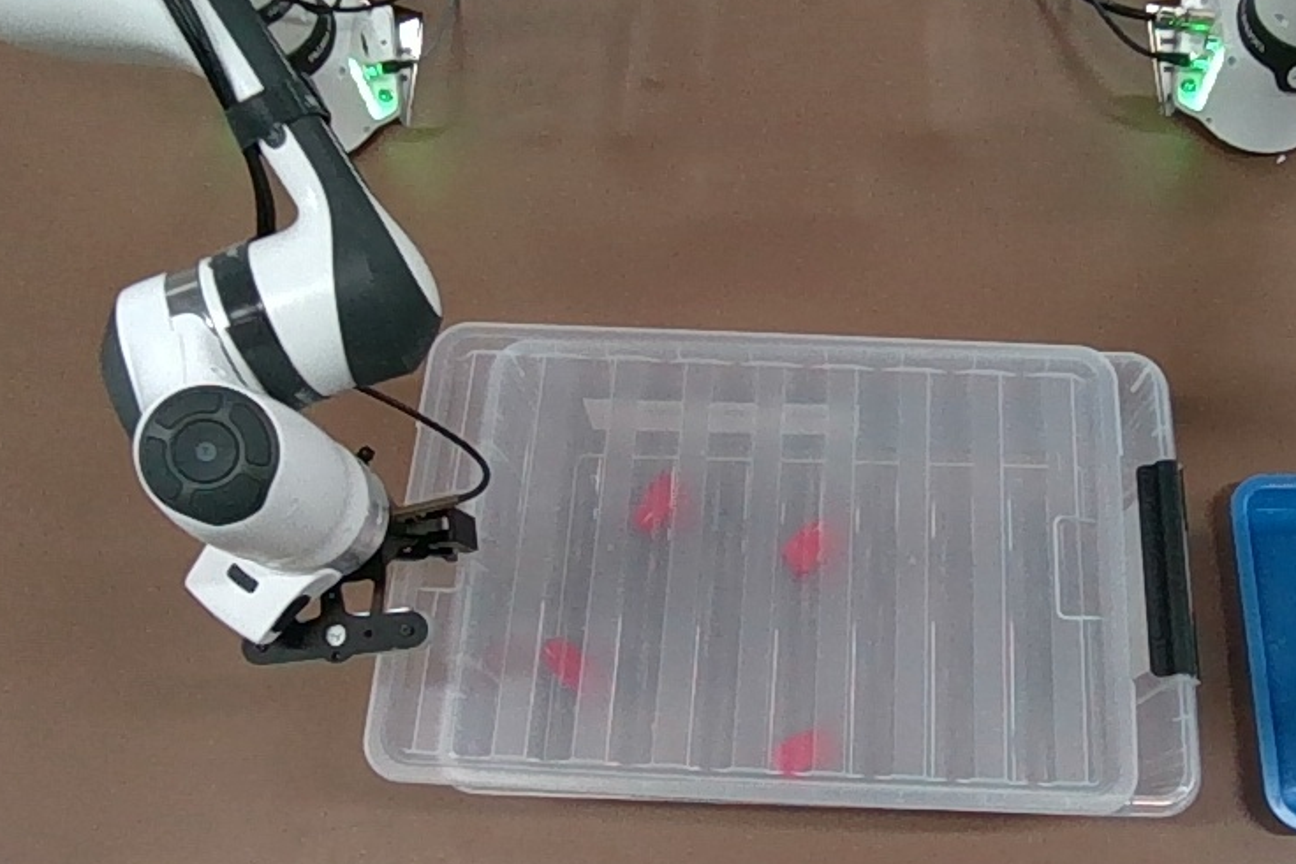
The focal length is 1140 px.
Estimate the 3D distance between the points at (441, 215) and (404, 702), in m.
0.63
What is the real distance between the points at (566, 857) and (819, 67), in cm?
92.2
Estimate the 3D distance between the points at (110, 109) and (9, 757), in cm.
75.4
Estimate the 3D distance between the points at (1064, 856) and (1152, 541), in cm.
30.5
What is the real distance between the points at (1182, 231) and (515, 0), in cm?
84.1
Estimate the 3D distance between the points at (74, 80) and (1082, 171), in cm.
118.9
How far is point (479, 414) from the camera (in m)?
0.98
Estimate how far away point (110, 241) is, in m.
1.28
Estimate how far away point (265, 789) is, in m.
1.06
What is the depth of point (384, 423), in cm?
119.1
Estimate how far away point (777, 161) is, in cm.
128.3
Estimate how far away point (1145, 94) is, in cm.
132.0
